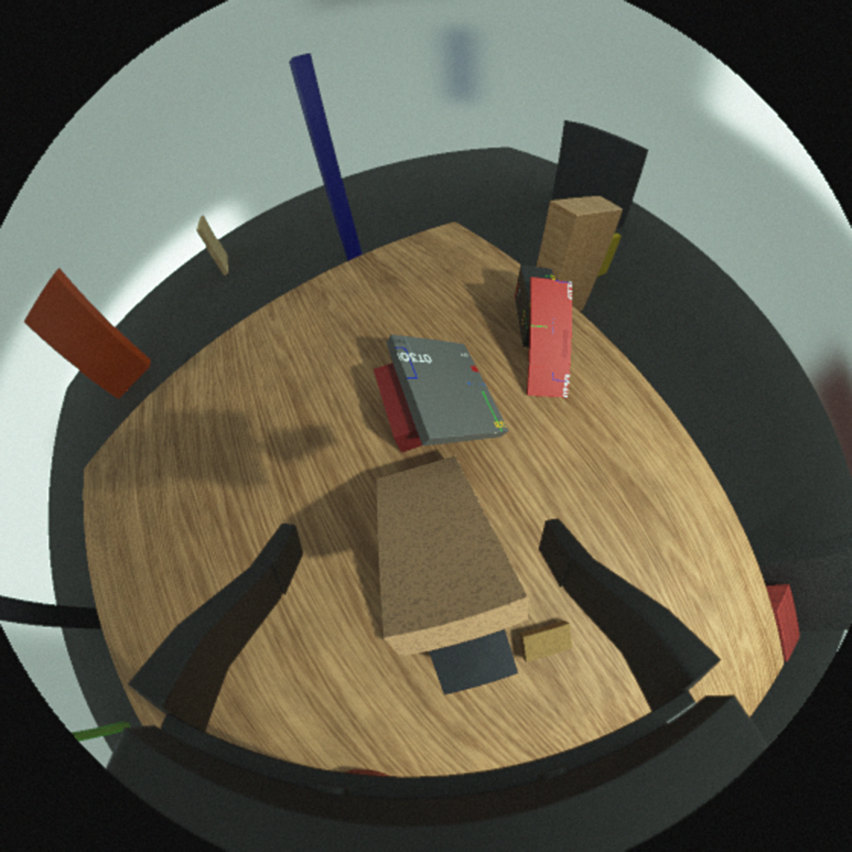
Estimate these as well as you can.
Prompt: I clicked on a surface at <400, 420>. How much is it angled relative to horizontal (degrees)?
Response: 0

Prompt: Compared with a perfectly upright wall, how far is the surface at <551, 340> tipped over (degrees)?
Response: 51

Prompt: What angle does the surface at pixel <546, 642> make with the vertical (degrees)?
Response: 90

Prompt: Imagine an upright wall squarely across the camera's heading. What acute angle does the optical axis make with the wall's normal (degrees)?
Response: 66

